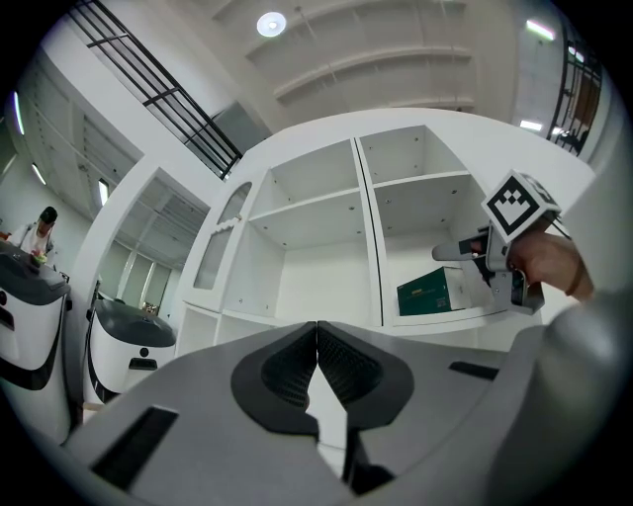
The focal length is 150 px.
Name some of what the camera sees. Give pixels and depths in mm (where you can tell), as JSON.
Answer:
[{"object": "person", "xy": [38, 233]}, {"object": "pack", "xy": [434, 293], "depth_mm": 239}]

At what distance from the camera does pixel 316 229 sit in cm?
51.6

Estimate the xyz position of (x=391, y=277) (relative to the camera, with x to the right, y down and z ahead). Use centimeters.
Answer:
(24.7, 8.3, 44.9)

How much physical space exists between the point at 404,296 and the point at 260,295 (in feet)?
1.48

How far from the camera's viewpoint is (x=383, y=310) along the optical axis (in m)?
0.21

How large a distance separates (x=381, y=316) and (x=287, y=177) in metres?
0.69

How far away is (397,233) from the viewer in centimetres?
48.5

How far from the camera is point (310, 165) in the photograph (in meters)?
0.61

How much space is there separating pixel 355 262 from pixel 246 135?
4.22 m

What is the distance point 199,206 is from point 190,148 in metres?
0.94

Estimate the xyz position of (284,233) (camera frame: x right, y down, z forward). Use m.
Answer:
(-0.115, -0.068, 0.555)

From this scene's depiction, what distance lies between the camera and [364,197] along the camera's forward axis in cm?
33.0

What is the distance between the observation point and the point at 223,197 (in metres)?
1.52

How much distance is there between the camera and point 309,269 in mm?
588

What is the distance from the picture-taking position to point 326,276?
54.3 cm

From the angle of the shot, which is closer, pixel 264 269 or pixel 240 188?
pixel 264 269

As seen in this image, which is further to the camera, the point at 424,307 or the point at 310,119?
the point at 310,119

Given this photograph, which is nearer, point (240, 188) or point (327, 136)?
point (240, 188)
